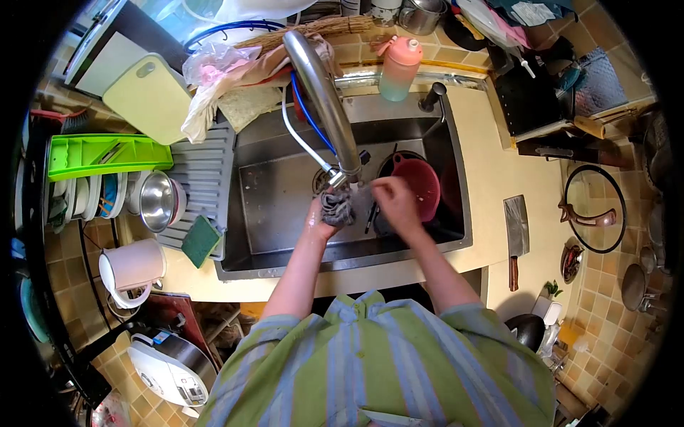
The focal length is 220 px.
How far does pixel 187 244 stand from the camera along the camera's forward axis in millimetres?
508

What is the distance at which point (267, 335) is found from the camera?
0.957 ft

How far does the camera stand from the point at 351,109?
0.539 metres

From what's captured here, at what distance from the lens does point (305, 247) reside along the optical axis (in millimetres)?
449

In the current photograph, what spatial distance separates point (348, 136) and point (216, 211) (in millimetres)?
485

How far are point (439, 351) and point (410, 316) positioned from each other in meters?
0.089

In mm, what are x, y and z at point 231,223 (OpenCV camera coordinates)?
(-383, 14, 673)

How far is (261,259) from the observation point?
0.749 metres

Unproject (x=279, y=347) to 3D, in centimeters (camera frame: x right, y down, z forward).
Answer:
(-9.2, 18.3, 26.4)

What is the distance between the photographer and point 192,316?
1.787 feet

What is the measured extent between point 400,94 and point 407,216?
33.3cm

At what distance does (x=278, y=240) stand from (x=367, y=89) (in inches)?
22.35

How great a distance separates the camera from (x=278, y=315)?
0.362 metres

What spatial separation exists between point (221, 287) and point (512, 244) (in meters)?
0.906

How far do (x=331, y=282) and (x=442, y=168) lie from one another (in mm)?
490

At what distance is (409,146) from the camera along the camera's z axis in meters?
0.717

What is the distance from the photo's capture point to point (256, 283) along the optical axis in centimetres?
55.7

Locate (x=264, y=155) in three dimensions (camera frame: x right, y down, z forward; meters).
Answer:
(-0.296, -0.235, 0.754)
